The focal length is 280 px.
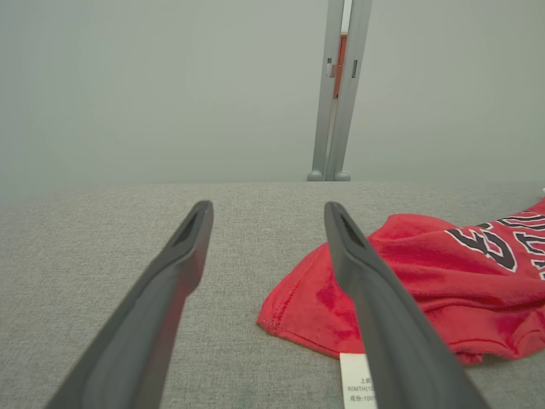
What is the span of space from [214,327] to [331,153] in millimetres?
565

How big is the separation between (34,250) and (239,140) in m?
0.469

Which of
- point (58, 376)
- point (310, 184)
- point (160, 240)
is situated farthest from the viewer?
point (310, 184)

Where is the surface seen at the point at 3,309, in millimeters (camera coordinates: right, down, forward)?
(-210, 83, 201)

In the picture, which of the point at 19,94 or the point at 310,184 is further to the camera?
the point at 19,94

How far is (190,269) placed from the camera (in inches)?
3.08

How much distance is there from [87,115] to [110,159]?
11.3 centimetres

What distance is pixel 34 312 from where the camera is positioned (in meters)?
0.200

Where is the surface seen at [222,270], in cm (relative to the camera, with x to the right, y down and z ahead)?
(-4.3, 5.7, 23.8)

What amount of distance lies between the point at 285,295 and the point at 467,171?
73.8 cm

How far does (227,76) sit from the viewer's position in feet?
1.890

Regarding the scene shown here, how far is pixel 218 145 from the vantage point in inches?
25.79

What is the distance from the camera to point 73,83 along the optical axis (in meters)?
0.556

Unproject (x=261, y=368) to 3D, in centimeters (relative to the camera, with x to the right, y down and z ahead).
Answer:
(-0.7, 10.2, 17.3)

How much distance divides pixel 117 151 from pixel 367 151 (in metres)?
0.607

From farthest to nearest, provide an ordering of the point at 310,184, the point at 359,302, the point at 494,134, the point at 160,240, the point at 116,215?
the point at 494,134
the point at 310,184
the point at 116,215
the point at 160,240
the point at 359,302

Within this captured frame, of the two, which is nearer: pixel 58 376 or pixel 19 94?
pixel 58 376

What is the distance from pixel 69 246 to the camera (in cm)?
26.4

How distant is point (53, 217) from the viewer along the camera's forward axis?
0.308 m

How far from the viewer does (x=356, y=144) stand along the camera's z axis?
0.672 m

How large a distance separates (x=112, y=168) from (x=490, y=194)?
0.752 m

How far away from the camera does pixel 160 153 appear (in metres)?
0.655

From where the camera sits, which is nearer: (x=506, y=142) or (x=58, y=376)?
(x=58, y=376)
